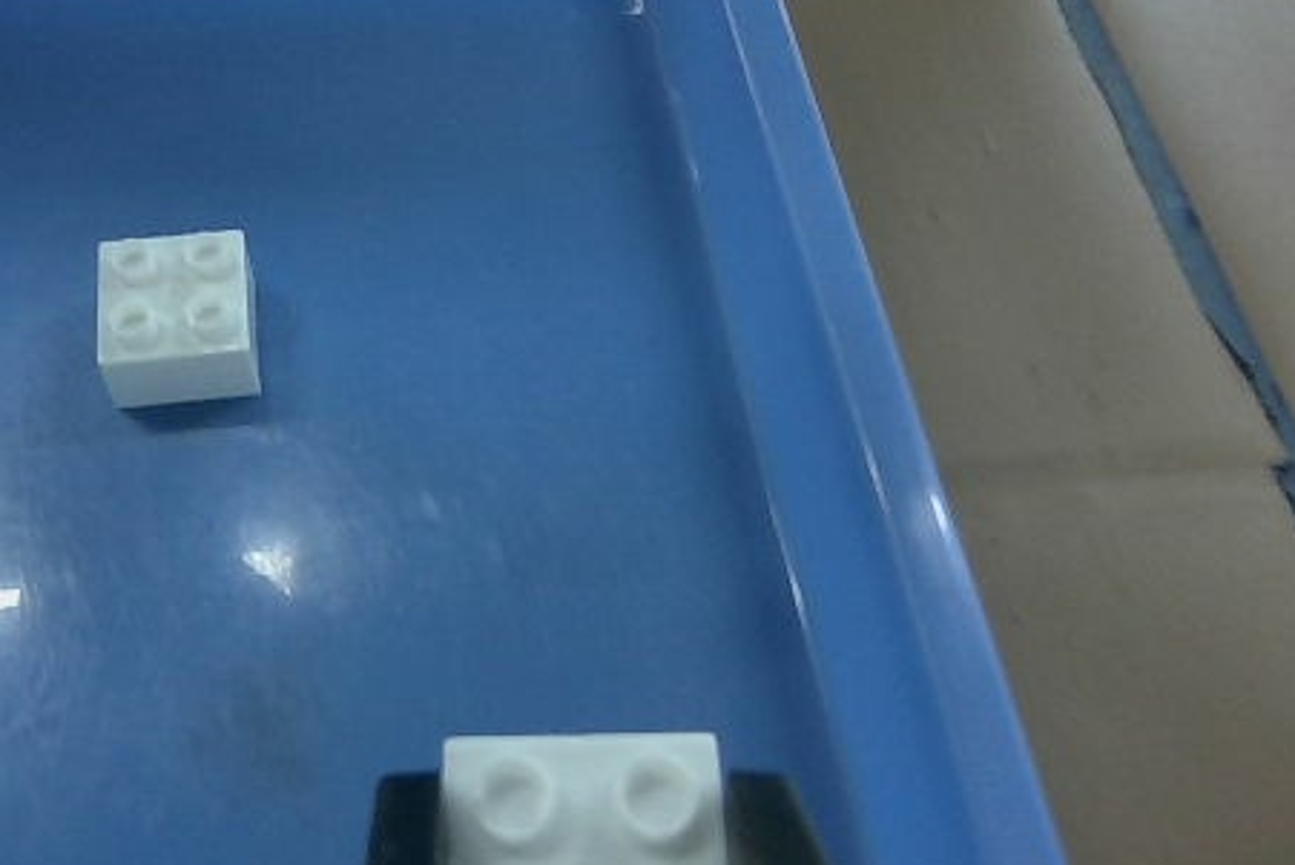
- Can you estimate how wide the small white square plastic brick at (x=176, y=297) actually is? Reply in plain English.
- Around 33 millimetres across.
